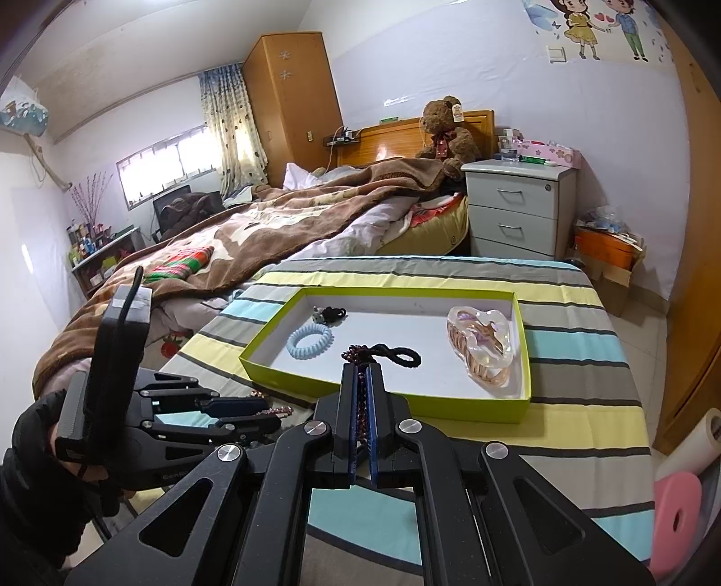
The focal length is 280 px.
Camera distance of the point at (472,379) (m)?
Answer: The depth is 0.229m.
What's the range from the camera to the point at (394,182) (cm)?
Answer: About 105.7cm.
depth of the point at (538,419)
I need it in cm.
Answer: It's about 17.7cm away.
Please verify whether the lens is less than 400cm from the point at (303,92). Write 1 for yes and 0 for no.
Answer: 1
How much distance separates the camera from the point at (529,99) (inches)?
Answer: I'd estimate 34.3in.
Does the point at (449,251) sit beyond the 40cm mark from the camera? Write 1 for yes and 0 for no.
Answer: 1
